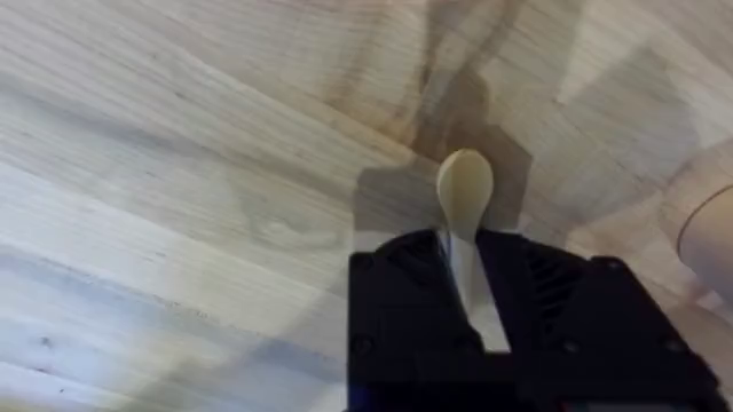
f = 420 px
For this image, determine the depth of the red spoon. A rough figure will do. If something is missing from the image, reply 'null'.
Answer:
null
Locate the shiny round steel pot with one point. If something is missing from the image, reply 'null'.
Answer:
null
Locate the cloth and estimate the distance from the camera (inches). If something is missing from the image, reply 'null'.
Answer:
null
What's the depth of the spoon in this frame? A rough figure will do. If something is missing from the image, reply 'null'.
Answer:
Approximately 8in
